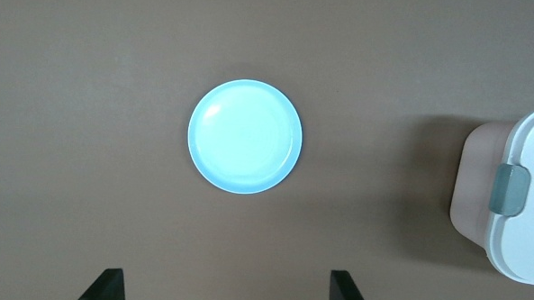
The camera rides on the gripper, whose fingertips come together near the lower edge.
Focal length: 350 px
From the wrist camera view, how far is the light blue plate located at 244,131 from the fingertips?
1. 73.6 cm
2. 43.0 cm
2. 43.0 cm

